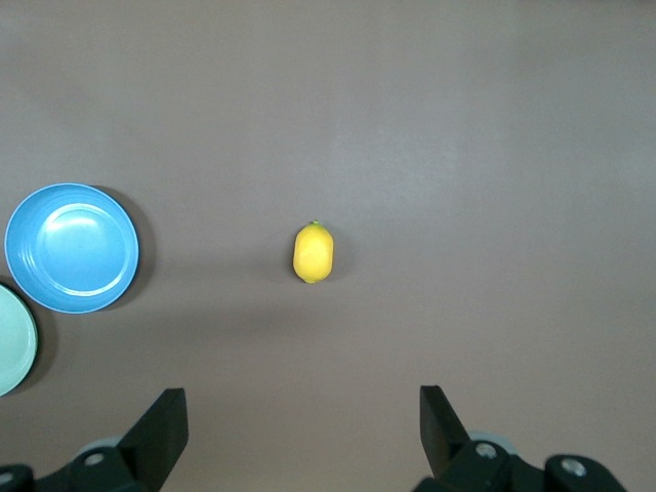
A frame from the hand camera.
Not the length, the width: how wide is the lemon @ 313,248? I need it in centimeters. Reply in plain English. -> The breadth of the lemon @ 313,248 is about 5.5 cm.
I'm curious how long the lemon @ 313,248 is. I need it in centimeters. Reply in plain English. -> The maximum extent of the lemon @ 313,248 is roughly 9.0 cm.
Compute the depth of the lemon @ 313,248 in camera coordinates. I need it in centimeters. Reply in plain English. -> In this image, the depth of the lemon @ 313,248 is roughly 56.8 cm.
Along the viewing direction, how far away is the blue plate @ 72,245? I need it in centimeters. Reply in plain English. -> The camera sees the blue plate @ 72,245 at a depth of 60.8 cm.
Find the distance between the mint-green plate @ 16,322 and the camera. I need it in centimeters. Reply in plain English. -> The mint-green plate @ 16,322 has a depth from the camera of 61.0 cm.
